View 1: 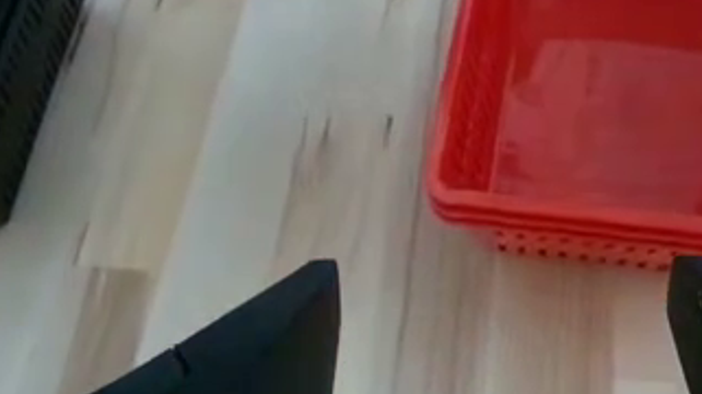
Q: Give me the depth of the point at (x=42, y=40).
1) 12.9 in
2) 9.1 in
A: 1
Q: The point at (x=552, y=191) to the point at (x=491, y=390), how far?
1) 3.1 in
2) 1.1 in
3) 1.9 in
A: 1
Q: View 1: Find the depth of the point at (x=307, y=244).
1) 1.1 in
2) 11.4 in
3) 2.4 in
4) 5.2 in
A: 2
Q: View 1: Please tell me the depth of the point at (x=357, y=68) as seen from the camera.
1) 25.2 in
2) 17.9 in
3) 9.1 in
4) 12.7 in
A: 4
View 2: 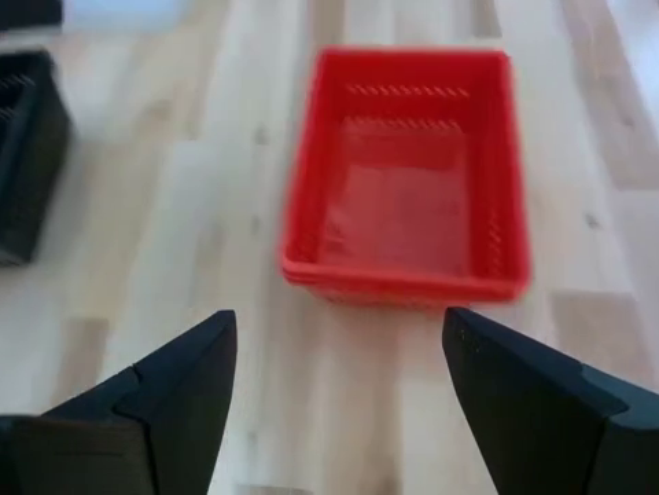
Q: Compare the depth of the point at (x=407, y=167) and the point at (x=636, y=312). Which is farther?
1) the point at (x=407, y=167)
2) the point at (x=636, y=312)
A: 1
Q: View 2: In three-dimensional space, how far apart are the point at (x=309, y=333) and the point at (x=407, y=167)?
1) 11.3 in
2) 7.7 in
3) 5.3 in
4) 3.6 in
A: 3
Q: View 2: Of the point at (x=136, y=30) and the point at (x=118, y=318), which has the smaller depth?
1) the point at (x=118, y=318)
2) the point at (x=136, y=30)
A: 1
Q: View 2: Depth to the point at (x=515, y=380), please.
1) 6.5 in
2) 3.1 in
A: 2
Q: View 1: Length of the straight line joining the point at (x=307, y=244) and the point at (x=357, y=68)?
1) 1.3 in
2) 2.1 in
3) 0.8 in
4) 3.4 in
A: 4
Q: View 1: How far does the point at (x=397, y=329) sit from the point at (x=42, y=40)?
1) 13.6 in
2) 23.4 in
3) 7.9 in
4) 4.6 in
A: 3
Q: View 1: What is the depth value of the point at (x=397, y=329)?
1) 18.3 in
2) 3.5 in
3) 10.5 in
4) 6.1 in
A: 3
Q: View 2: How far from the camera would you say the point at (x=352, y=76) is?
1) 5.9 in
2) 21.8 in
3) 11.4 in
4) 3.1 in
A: 3
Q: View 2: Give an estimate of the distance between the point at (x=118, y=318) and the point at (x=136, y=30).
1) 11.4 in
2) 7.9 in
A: 1
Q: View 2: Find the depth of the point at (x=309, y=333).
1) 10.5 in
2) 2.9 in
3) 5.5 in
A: 1
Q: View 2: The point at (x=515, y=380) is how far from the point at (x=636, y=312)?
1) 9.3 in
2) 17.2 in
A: 1
